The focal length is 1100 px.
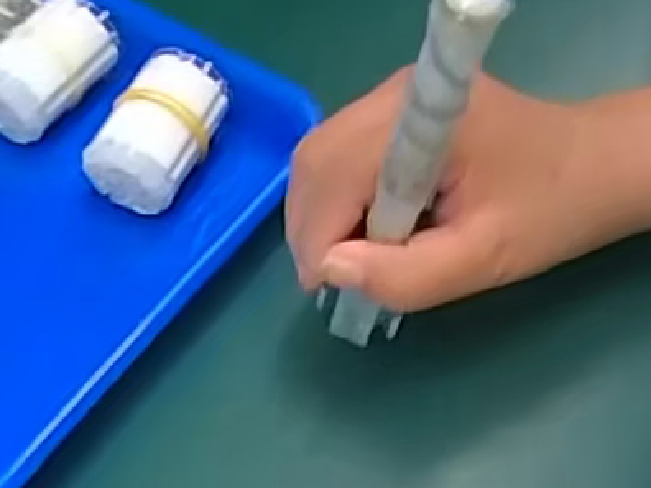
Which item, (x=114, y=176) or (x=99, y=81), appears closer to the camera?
(x=114, y=176)

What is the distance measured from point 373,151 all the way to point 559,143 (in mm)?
70

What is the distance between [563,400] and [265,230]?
138mm

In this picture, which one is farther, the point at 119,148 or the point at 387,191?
the point at 119,148

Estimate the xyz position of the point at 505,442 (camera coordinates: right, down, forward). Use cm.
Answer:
(7.3, 8.1, 44.8)

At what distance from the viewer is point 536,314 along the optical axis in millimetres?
442

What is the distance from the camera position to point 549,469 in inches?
17.66

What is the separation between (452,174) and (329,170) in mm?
41

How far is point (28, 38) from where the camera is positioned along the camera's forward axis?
46.1 cm

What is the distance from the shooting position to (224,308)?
43.8 cm

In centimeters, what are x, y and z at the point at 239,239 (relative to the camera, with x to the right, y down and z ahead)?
(-3.4, -0.2, 43.6)

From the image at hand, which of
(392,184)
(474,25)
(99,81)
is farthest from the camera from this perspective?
(99,81)

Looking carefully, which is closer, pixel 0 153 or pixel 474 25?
pixel 474 25

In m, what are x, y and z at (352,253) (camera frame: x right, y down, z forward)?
(0.009, 0.003, 0.348)

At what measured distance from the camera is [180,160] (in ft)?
1.46

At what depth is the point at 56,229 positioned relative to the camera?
51.1 centimetres

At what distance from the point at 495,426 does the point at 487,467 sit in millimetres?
17

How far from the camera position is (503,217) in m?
0.35

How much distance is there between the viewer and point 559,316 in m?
0.44

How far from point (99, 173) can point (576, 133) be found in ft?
0.62

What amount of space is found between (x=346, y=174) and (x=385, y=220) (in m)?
0.02

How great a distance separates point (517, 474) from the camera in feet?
1.47

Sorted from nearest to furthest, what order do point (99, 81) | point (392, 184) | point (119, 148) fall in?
point (392, 184), point (119, 148), point (99, 81)
